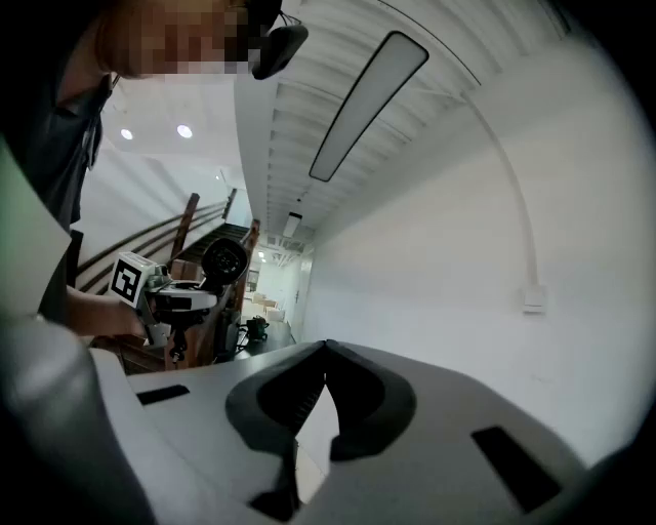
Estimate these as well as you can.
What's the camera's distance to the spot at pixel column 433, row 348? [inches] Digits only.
26
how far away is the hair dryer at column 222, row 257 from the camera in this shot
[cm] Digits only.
23
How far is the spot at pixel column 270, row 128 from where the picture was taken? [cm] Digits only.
108
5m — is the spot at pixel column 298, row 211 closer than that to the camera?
Yes
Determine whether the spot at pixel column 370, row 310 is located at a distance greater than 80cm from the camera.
Yes
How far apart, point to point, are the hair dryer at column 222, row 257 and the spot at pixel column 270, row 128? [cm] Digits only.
152
